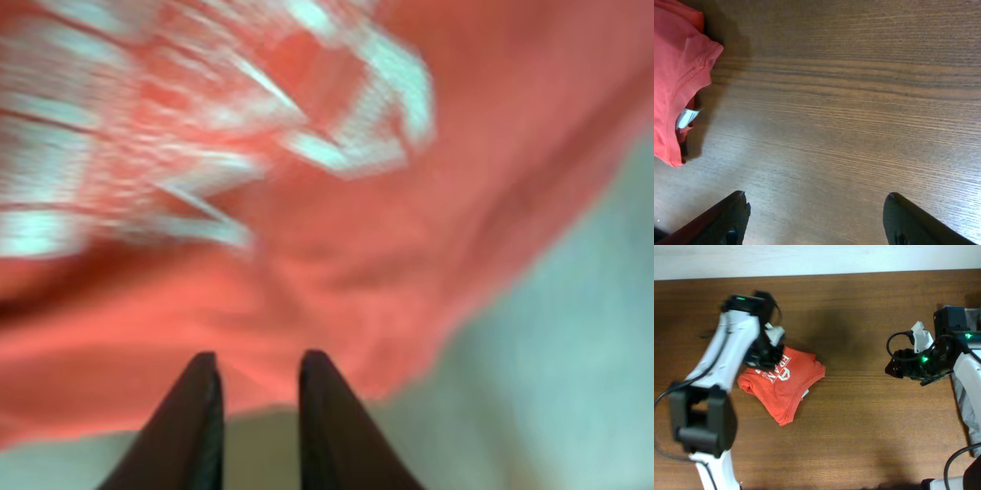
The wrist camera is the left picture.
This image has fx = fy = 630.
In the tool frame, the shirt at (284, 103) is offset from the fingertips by 0.2 inches to the right, 0.2 inches up and 4.1 inches forward.
